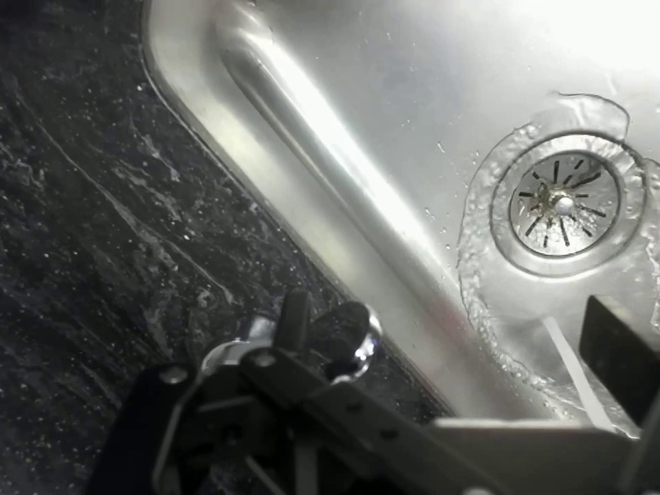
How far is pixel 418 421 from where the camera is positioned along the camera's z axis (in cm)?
27.9

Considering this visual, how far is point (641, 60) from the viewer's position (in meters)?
0.33

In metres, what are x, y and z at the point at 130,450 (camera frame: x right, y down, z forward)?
(-0.033, 0.034, 0.087)

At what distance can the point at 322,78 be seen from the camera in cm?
33.8

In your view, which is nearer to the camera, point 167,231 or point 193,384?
point 193,384

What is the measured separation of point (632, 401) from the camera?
0.13m

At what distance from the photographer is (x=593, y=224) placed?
0.38 m

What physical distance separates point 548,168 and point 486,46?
99 millimetres

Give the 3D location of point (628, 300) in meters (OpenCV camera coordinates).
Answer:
(0.243, 0.043, 0.398)

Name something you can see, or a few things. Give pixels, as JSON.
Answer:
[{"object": "curved chrome fitting", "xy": [368, 344]}]

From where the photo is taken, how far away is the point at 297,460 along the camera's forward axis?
9.8 cm

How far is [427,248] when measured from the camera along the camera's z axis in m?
0.38

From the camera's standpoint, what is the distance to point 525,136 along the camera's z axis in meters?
0.35

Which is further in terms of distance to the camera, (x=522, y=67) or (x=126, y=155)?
(x=522, y=67)

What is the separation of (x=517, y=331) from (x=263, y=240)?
0.26 metres

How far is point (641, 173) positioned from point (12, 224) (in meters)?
0.40

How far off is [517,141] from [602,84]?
2.60 inches

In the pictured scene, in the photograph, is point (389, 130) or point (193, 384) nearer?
point (193, 384)
